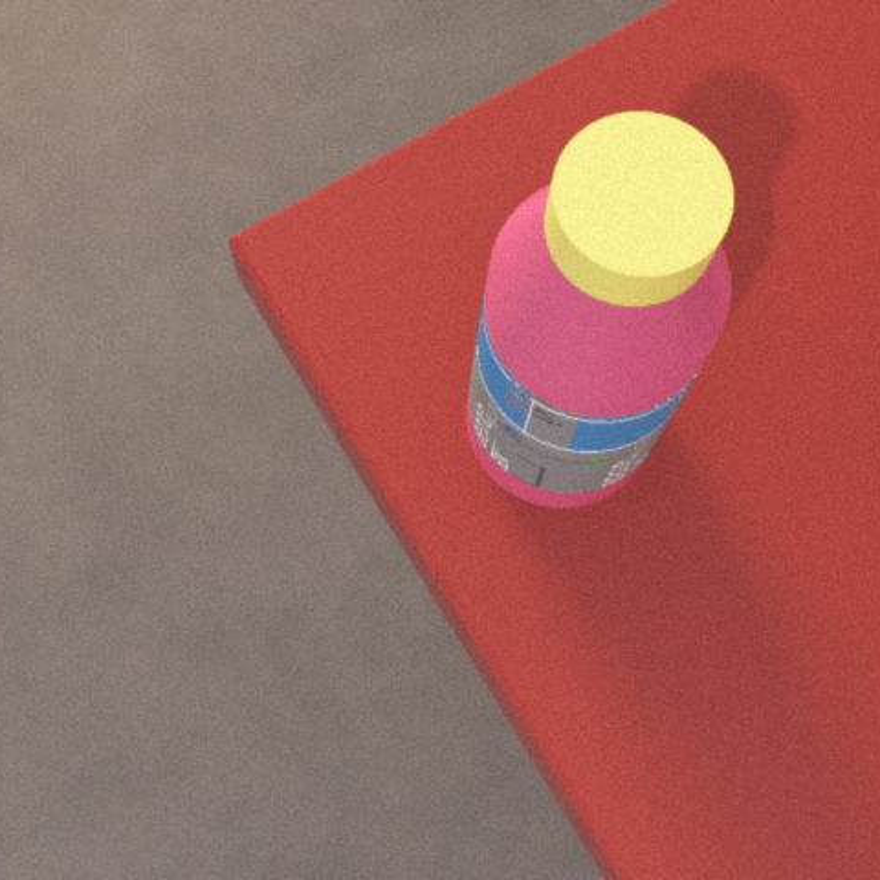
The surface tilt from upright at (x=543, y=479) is 0°.
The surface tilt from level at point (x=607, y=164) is 0°.
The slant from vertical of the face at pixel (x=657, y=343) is 22°.
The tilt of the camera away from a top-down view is 17°.
